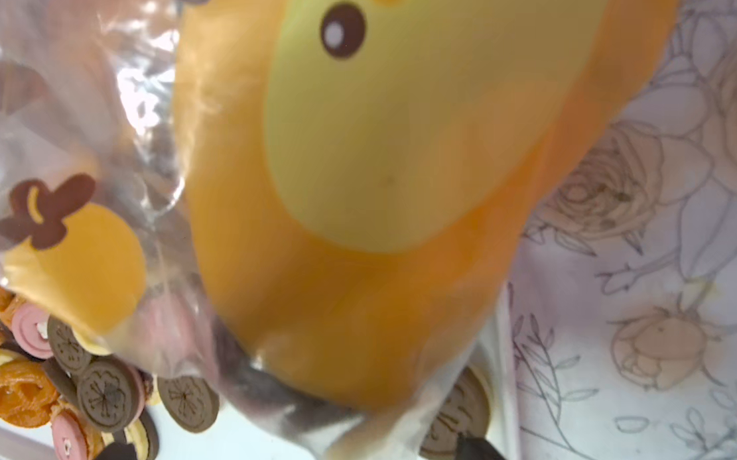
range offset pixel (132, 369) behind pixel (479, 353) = 52 mm.
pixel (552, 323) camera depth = 127 mm.
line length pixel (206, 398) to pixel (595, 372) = 129 mm.
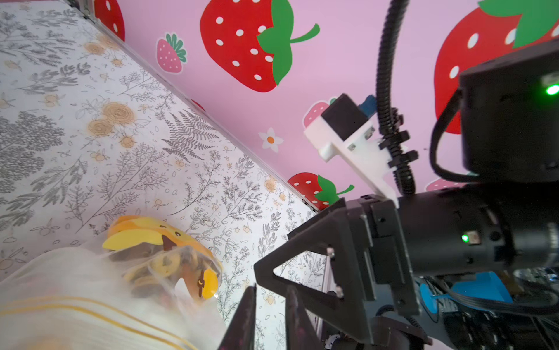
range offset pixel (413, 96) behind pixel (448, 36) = 53 mm.
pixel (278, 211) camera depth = 414 mm.
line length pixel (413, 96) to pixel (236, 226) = 366 mm.
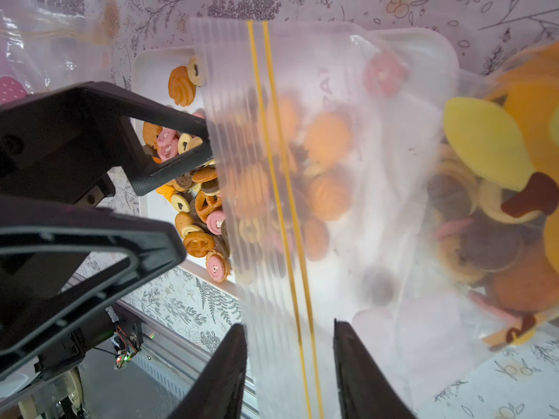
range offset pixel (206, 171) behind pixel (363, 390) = 191 mm.
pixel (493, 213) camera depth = 119 mm.
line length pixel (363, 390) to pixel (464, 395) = 218 mm.
